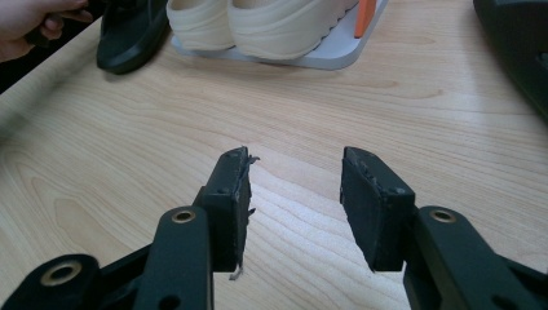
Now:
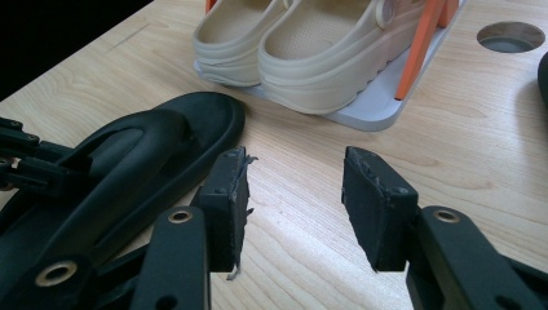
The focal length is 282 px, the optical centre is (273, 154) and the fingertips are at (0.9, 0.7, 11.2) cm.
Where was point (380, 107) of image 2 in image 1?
[342, 46]
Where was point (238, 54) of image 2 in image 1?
[210, 17]
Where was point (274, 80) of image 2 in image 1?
[243, 31]
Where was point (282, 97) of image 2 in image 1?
[253, 47]
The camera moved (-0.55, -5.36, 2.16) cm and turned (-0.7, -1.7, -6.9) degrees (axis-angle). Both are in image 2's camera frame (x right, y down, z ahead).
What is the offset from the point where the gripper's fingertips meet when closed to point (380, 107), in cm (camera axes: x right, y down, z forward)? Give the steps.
In image 1: (342, 46)
Lens distortion: small
With the camera's turn undone = (342, 46) rotated by (0.7, 1.7, 6.9) degrees = (364, 51)
Disparity in y = 51 - 107 = -56 px
Pixels from centre = 51 - 154 = -103 px
Depth = (focal length * move down - pixels from centre * move ahead) / disparity = (282 * (-5.36) - (-103) * 2.16) / (-56) = (-1511.52 - (-222.48)) / (-56) = -1289.04 / (-56) = 23.0 cm
Right of the camera = (x - centre x) * depth / focal length = (380 - 273) * 23.0 / 282 = 8.7 cm
Down from the camera = (y - centre y) * depth / focal length = (107 - 154) * 23.0 / 282 = -3.8 cm
From the fingertips = (right, down, depth) - fingertips = (8.7, -3.8, 23.0) - (0.9, 0.7, 11.2) = (7.8, -4.5, 11.8) cm
Between the fingers? no
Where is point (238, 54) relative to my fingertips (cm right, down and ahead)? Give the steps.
In image 1: (210, 17)
Lens distortion: small
With the camera's turn undone = (210, 17) rotated by (0.7, 1.7, 6.9) degrees = (235, 7)
Disparity in y = 7 - 54 = -47 px
Pixels from centre = 7 - 154 = -147 px
Depth = (focal length * move down - pixels from centre * move ahead) / disparity = (282 * (-5.36) - (-147) * 2.16) / (-47) = (-1511.52 - (-317.52)) / (-47) = -1194 / (-47) = 25.4 cm
Right of the camera = (x - centre x) * depth / focal length = (238 - 273) * 25.4 / 282 = -3.2 cm
Down from the camera = (y - centre y) * depth / focal length = (54 - 154) * 25.4 / 282 = -9.0 cm
From the fingertips = (right, down, depth) - fingertips = (-3.2, -9.0, 25.4) - (0.9, 0.7, 11.2) = (-4.1, -9.7, 14.2) cm
Between the fingers? no
